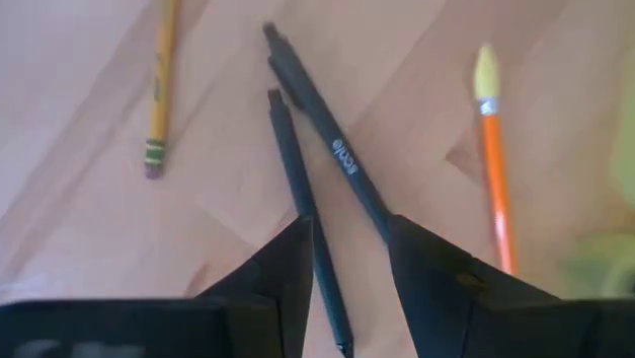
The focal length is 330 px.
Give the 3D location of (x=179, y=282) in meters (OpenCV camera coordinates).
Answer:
(-0.071, 0.053, 0.166)

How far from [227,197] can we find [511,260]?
146 millimetres

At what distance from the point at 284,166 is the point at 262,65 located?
0.050m

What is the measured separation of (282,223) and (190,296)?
6.1 cm

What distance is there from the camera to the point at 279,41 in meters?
0.153

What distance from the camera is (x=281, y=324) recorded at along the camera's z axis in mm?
71

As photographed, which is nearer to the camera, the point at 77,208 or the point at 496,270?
the point at 496,270

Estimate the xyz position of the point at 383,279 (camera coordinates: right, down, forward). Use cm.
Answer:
(3.4, 5.1, 16.6)

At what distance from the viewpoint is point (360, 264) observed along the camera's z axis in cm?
16.5

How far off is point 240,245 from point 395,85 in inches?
4.35

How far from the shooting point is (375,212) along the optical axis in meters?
0.157

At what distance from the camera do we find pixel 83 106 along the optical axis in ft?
0.519

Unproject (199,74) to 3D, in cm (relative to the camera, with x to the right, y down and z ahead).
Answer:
(-5.7, -5.1, 15.7)

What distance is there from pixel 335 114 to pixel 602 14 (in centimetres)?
13.6

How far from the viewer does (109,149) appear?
0.160m

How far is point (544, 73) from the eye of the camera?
0.158 m

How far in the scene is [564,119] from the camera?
16.0 centimetres

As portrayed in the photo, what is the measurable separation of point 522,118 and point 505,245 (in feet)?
0.209

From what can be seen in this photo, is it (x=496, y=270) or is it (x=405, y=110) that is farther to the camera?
(x=405, y=110)

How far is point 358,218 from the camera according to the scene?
0.163 metres

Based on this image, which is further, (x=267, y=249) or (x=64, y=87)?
(x=64, y=87)
